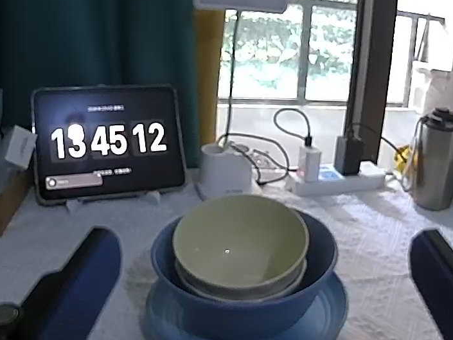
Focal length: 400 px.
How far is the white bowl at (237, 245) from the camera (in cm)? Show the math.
Actual span ≈ 11.6 cm
Edge pixels: (173, 247), (306, 247)
Span in pixels = 306 - 173 = 133 px
Distance = focal length * actual span / span in pixels = 400 * 11.6 / 133 = 34.9 cm
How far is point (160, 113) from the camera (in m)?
0.642
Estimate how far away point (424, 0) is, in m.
2.237
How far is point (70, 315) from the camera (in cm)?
8.0
